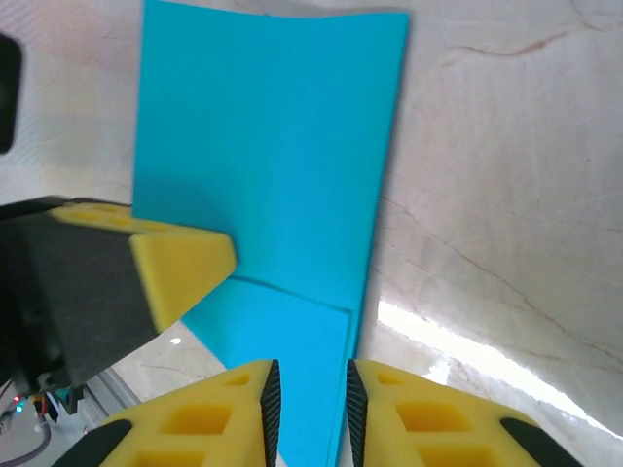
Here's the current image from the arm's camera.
Q: Which direction along each gripper axis, and how far, to get the fingertips on the teal sheet near x=267, y=112? Answer in metres. No need to be exact.
A: 0.02 metres left, 0.05 metres up and 0.09 metres forward
